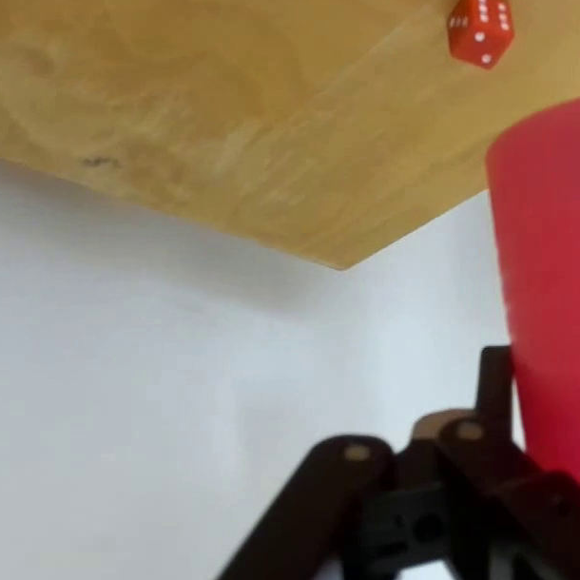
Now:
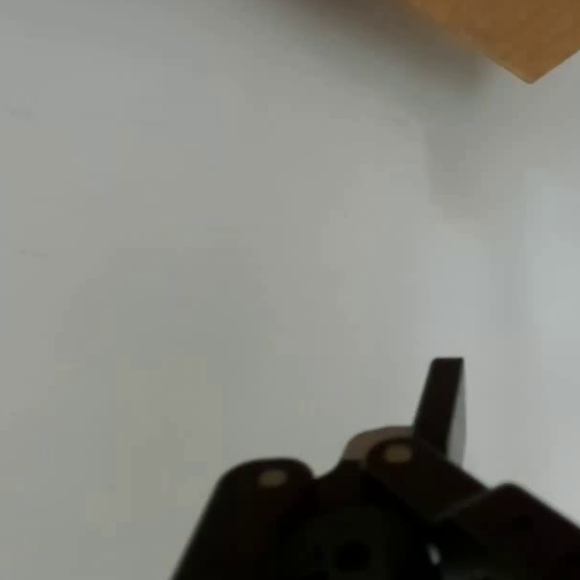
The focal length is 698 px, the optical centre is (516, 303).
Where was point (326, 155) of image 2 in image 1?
[89, 377]
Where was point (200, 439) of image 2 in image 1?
out of view
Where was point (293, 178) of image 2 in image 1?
[40, 422]
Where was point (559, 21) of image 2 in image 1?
[365, 221]
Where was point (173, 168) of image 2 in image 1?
out of view
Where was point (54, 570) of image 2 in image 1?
out of view
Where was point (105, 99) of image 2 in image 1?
out of view
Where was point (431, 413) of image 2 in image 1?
on the gripper
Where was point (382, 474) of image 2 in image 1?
on the gripper
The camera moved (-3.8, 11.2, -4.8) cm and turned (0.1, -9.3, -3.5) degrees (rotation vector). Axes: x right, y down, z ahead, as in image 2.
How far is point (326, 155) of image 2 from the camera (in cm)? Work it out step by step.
In image 1: (89, 377)
Lens distortion: small
Corrected for the turn = (89, 377) rotated by (-0.1, 9.3, 3.5) degrees = (228, 351)
Shift in y = 351 - 155 = 196 px
Pixels from centre = 351 - 303 = 48 px
Depth = (focal length × move down - pixels from centre × move ahead) / shift = (698 × 11.2 - 48 × (-4.8)) / 196 = (7817.6 - (-230.4)) / 196 = 8048 / 196 = 41.1 cm
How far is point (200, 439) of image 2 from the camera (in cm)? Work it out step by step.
In image 1: out of view, so can't triangulate
Depth by eye ≈ 32.8 cm
